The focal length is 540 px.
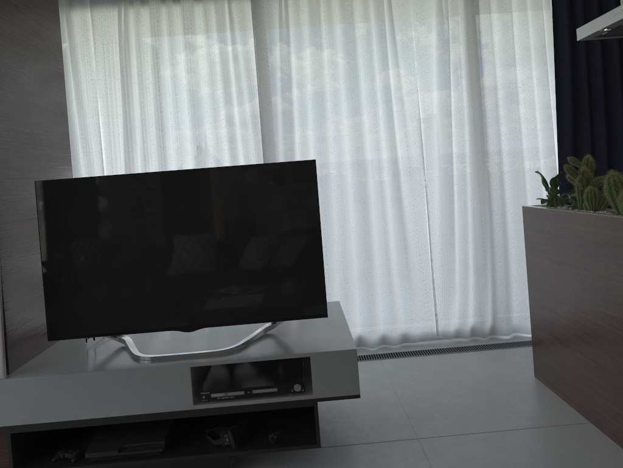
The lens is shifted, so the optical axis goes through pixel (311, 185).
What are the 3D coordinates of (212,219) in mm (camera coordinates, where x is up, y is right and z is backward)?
(-146, -436, -2368)

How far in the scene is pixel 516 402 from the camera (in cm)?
272

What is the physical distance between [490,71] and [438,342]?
6.29 ft

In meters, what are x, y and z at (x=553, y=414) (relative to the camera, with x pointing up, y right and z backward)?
(-1.09, 1.15, -2.56)

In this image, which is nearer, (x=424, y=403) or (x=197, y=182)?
(x=197, y=182)

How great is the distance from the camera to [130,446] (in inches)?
86.2

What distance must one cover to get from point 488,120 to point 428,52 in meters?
0.64

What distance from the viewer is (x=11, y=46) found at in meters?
2.42

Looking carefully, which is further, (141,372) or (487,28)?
(487,28)

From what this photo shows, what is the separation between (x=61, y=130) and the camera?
2.88 meters

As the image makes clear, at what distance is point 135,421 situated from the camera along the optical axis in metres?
2.16

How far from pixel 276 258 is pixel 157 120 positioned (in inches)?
68.6

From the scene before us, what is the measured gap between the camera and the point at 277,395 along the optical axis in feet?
7.25

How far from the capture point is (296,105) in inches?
147

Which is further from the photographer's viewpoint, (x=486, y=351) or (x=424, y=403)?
(x=486, y=351)

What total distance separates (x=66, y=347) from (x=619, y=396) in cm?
245

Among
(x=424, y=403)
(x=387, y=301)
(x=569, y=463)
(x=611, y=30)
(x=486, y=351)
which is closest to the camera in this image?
(x=569, y=463)

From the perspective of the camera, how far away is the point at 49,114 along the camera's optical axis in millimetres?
2753

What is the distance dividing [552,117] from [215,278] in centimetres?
263

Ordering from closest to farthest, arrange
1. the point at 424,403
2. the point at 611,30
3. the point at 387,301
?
the point at 611,30 < the point at 424,403 < the point at 387,301

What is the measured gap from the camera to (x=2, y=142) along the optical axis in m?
2.29

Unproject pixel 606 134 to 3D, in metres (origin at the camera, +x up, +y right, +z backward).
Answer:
(0.35, 2.02, -3.69)

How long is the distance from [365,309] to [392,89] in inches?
60.5
